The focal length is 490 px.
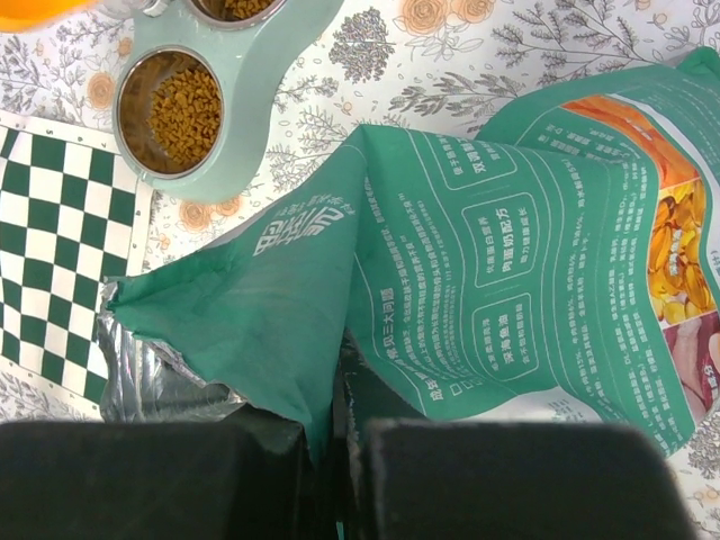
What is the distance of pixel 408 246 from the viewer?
16.9 centimetres

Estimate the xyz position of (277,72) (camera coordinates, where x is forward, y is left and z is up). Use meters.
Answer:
(0.446, 0.077, 0.182)

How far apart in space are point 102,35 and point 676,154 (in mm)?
556

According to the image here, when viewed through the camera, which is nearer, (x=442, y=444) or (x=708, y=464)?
(x=442, y=444)

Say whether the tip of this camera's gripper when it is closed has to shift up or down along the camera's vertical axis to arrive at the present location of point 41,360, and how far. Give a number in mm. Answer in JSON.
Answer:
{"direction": "down", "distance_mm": 95}

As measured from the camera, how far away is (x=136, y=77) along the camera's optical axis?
45.1 centimetres

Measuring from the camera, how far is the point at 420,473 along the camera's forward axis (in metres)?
0.032

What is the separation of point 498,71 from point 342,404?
0.380m

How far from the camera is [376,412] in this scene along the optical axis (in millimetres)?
83

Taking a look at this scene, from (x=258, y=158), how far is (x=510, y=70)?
23.5 centimetres

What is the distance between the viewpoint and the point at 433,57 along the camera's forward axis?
41.5cm

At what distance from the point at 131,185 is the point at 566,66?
43.6cm

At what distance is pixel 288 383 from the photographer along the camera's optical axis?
3.66 inches

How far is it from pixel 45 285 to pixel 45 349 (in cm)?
8.3

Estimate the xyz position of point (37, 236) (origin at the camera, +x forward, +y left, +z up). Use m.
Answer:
(0.563, 0.389, 0.040)

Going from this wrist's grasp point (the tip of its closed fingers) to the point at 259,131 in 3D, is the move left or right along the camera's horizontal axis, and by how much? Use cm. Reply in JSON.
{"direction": "left", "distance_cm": 8.6}

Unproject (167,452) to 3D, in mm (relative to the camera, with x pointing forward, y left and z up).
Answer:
(32, 13, -12)

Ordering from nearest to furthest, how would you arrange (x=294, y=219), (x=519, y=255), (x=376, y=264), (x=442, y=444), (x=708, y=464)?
(x=442, y=444), (x=294, y=219), (x=376, y=264), (x=519, y=255), (x=708, y=464)

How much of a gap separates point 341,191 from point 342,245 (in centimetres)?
2.1

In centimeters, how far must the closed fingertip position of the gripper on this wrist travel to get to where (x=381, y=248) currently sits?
3.5

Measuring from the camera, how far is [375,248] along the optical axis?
0.162 metres

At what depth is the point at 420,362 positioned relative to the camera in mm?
174

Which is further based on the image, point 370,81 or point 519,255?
point 370,81

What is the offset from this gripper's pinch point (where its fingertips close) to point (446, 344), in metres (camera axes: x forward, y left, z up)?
(0.029, -0.040, -0.007)

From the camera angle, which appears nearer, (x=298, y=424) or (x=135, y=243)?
(x=298, y=424)

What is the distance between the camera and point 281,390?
0.090 metres

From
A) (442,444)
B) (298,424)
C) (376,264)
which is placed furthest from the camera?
(376,264)
